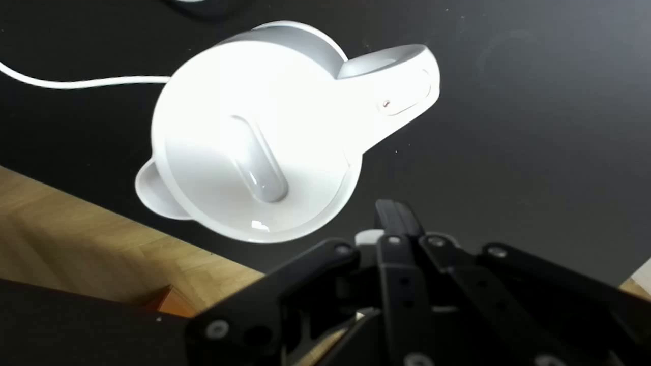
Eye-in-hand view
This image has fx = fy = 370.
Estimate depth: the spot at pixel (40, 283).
Maybe 1.419 m.
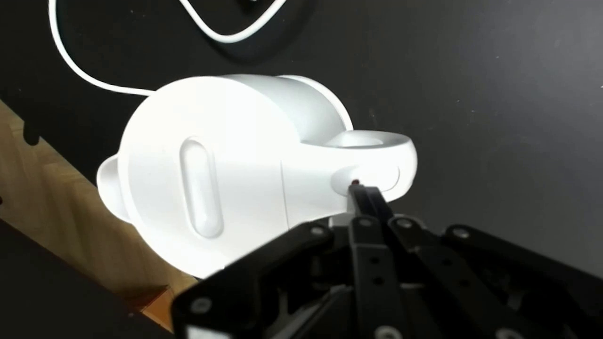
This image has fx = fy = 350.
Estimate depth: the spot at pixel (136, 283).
Maybe 1.456 m.
